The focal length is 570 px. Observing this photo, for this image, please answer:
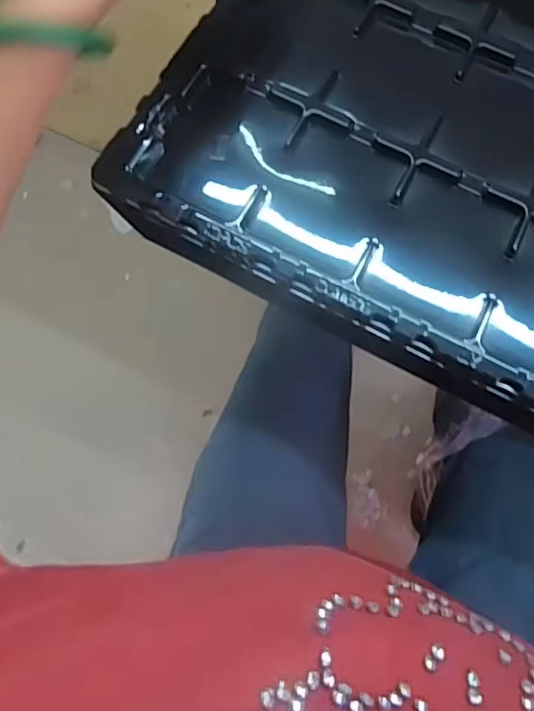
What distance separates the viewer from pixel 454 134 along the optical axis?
38.2 cm

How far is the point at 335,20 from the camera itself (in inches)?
14.89

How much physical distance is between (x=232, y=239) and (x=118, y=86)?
0.897ft

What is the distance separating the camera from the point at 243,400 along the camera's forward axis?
66.7cm

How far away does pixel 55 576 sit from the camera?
0.28 meters

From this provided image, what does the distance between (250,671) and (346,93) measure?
338 mm

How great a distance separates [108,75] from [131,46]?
3.5cm

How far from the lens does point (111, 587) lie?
287 millimetres

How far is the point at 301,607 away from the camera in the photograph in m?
0.31

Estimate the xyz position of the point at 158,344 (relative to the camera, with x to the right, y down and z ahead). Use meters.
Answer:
(-0.222, -0.047, 1.310)

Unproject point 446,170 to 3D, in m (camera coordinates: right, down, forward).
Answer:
(0.120, -0.124, 0.350)

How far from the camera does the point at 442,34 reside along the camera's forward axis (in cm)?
36.4

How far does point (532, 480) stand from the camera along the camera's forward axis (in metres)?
0.58

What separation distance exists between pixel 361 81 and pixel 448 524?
18.05 inches

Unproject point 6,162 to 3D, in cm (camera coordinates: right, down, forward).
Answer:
(-14.4, -11.3, 33.1)

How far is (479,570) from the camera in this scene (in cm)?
60.3

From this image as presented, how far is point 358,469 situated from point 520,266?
83.6 centimetres

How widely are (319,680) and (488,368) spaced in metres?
0.17
